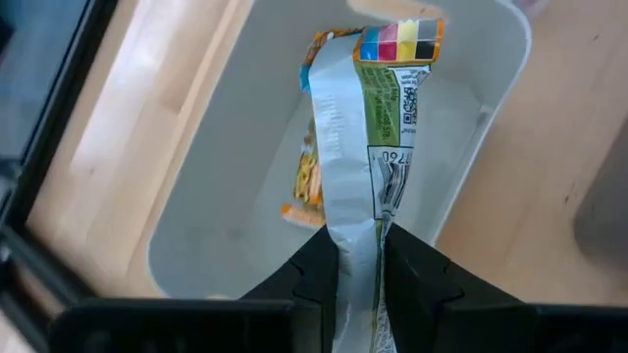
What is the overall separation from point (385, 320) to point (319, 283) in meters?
0.037

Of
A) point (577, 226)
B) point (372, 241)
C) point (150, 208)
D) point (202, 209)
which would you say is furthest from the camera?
point (150, 208)

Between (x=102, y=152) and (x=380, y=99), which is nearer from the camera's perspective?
(x=380, y=99)

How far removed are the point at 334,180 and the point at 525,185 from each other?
16.4 centimetres

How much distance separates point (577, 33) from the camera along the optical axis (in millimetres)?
196

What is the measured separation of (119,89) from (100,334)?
1.183 ft

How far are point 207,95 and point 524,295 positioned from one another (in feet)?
0.934

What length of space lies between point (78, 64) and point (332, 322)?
0.410m

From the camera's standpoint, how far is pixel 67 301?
29.0cm

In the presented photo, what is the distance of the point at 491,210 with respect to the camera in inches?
7.81

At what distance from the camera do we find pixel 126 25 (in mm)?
339

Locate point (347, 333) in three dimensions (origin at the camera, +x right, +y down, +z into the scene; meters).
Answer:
(0.009, 0.043, 0.088)

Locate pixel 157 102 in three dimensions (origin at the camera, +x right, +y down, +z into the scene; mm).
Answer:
(-155, -75, 307)

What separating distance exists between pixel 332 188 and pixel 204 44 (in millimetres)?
271

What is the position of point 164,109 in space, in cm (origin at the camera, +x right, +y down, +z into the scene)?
(-14.6, -6.8, 30.3)

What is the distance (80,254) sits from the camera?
0.312 metres

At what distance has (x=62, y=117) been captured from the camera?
1.139ft

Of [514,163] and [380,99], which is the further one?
[514,163]

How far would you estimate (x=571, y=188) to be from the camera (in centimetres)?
18.6

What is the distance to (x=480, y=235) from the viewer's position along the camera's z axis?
198 millimetres

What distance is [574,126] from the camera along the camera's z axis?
19.0 centimetres

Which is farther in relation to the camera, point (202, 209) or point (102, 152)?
point (102, 152)

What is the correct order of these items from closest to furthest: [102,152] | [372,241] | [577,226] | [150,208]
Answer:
[372,241] < [577,226] < [150,208] < [102,152]
